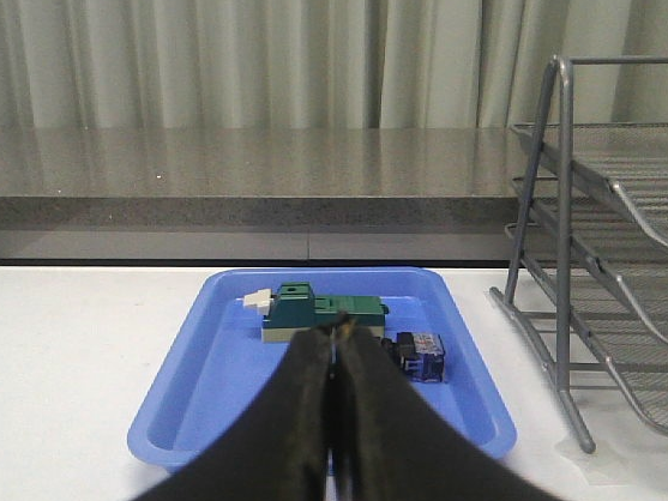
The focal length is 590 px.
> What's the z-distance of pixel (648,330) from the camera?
354mm
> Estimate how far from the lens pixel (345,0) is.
1196mm
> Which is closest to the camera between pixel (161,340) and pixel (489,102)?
pixel (161,340)
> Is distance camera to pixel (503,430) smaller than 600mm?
yep
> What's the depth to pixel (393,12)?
1191mm
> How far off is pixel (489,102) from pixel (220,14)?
597mm
